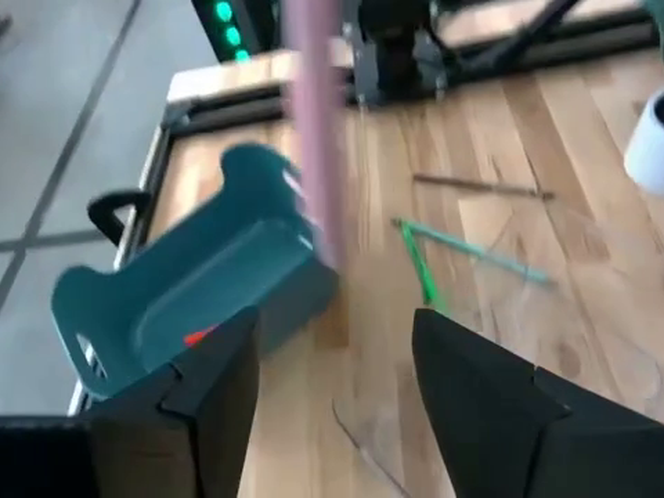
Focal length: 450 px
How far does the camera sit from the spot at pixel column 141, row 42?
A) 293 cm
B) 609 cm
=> A
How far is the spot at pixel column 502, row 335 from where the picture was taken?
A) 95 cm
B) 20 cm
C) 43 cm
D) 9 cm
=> C
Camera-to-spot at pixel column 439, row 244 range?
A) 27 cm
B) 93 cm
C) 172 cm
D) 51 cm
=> D
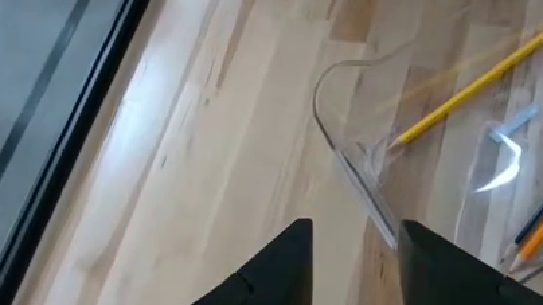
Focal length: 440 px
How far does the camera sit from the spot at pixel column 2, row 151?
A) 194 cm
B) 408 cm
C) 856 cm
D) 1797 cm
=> A
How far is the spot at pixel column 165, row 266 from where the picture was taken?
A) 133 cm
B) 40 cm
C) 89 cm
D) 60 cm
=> B
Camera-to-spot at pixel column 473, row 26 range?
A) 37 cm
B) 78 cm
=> A
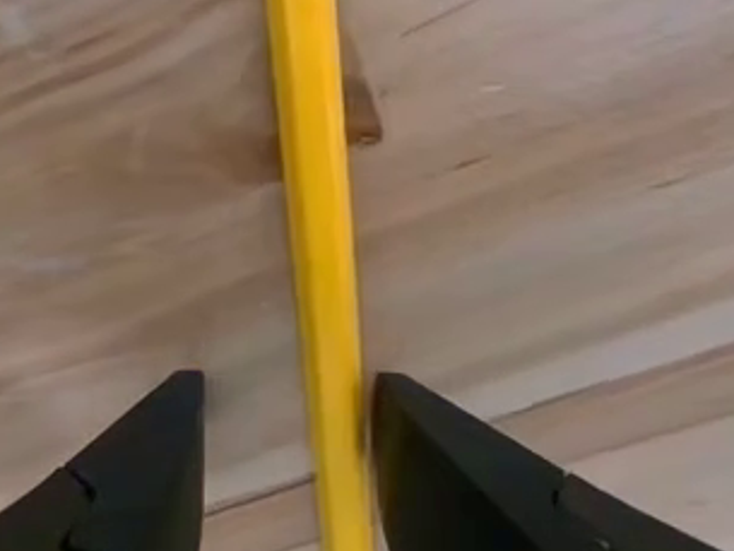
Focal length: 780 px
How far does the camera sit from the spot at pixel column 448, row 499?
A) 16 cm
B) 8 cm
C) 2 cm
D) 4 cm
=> B
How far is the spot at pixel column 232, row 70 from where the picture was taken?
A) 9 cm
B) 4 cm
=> A
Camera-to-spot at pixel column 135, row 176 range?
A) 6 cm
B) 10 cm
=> B
